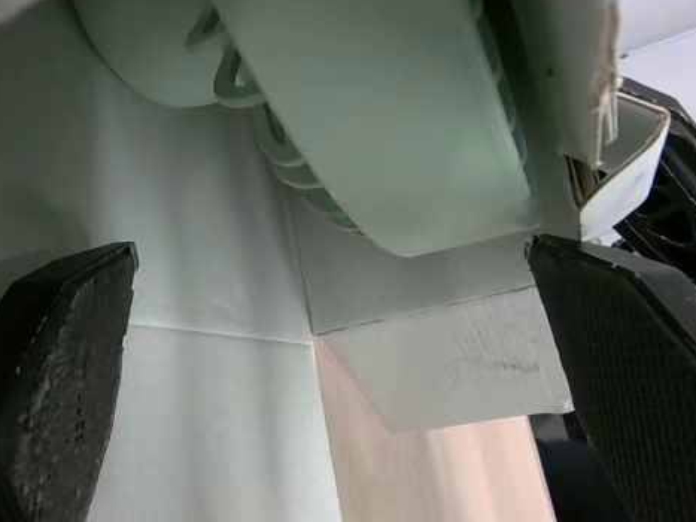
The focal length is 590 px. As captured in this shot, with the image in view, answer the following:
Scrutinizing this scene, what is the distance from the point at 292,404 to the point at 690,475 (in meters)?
0.098

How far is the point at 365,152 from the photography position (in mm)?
73

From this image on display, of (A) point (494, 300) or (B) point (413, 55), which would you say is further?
(A) point (494, 300)

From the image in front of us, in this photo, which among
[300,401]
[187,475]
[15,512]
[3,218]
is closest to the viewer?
[15,512]

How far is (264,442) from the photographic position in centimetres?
13.2

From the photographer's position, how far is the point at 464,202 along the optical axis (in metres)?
0.082

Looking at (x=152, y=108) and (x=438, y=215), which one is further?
(x=152, y=108)

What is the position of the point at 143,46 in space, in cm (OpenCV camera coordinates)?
(-4.0, -4.2, 11.0)

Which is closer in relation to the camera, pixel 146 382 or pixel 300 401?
pixel 146 382

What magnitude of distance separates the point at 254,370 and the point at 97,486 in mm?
56

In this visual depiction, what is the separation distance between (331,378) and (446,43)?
130 mm

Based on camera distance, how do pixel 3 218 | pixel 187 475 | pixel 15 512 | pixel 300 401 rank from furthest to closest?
pixel 300 401, pixel 187 475, pixel 3 218, pixel 15 512

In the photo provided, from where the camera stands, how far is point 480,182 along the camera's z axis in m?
0.078

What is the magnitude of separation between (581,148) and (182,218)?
8.4 cm

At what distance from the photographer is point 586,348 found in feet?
0.279

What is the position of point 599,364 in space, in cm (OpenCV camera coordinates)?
(3.4, 1.4, 8.2)

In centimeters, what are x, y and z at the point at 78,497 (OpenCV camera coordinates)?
(-3.3, 2.9, 7.1)

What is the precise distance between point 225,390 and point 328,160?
67 millimetres

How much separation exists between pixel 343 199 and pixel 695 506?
0.173 feet

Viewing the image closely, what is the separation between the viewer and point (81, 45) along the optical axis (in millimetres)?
106

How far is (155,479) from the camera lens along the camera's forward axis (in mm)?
96

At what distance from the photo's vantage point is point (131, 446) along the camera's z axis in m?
0.092

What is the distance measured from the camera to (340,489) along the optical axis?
16.3cm
